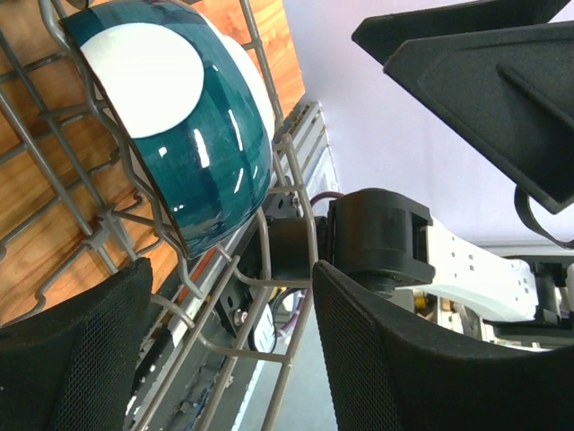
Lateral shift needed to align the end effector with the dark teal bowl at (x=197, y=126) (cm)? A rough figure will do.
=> left 1 cm
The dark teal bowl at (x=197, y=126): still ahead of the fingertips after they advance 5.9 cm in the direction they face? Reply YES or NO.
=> NO
